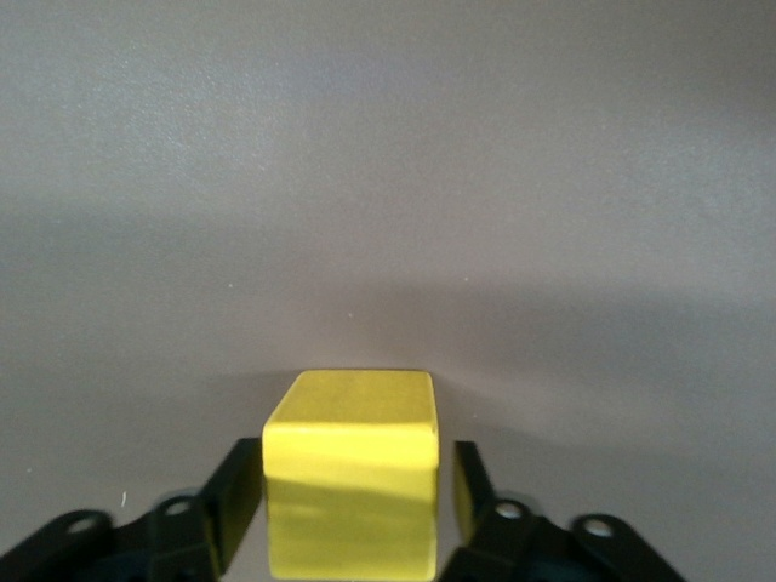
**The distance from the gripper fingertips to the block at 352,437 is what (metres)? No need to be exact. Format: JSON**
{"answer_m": 0.04}

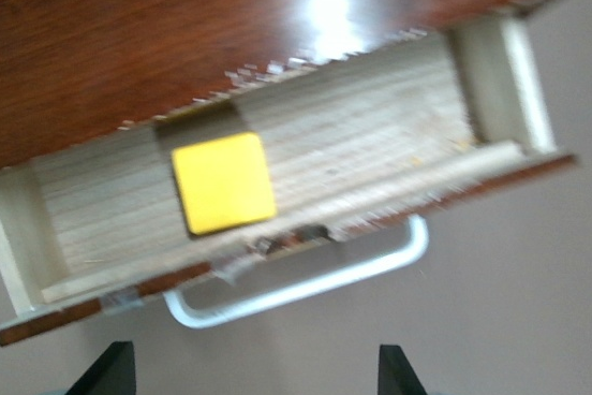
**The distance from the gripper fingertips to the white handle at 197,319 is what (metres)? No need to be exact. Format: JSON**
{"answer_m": 0.10}

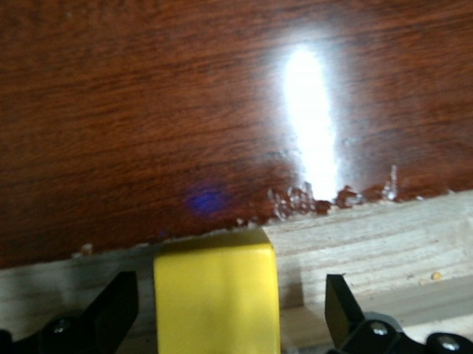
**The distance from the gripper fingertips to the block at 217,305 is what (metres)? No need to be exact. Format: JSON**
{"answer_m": 0.03}

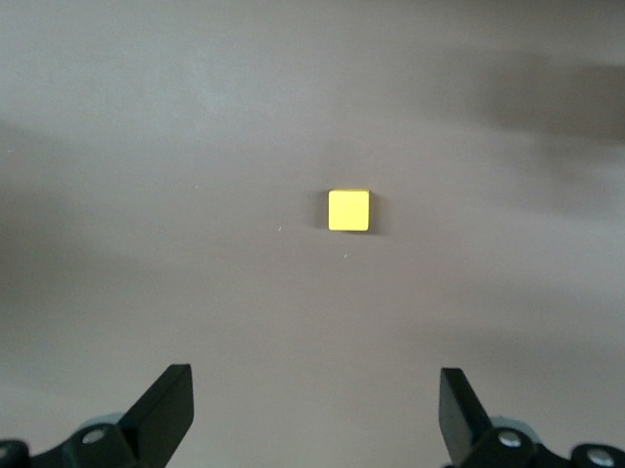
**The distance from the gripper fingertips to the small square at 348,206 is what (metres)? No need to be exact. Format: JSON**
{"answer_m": 0.38}

